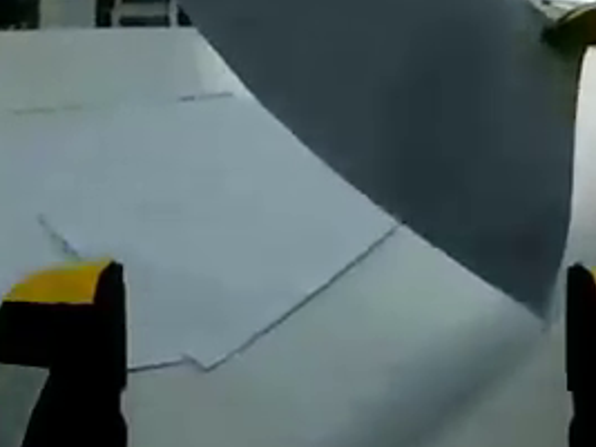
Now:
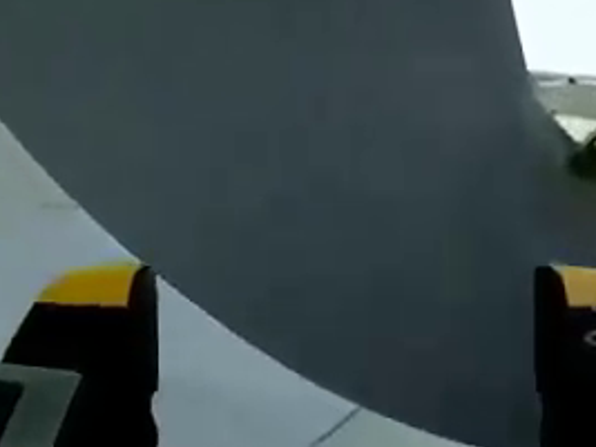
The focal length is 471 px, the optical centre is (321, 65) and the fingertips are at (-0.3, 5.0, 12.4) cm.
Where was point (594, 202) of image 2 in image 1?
[565, 79]
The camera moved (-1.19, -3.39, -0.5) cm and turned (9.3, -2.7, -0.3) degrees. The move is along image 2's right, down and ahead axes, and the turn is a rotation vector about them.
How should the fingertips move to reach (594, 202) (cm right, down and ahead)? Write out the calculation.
Match in image 1: (565, 79)
Lens distortion: too large to triangulate
Estimated depth ~ 24.1 cm
Right of the camera ~ 16.5 cm
Down from the camera ~ 8.2 cm
Offset = (right, down, depth) - fingertips = (16.5, 8.2, 24.1) - (-0.3, 5.0, 12.4) = (16.8, 3.2, 11.7) cm
If I closed now, would that point be between the fingertips? no
